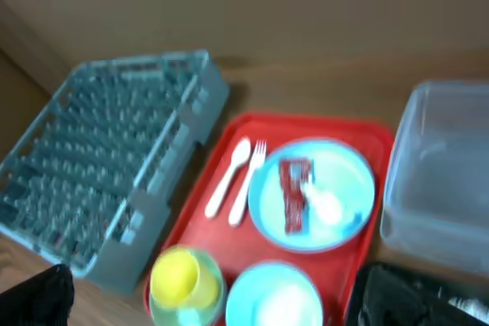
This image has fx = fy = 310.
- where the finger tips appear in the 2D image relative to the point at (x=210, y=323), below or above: above
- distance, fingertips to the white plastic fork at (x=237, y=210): 415 millimetres
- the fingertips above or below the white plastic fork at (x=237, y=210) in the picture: below
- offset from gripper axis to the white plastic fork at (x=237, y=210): right: 28 millimetres, then down: 204 millimetres
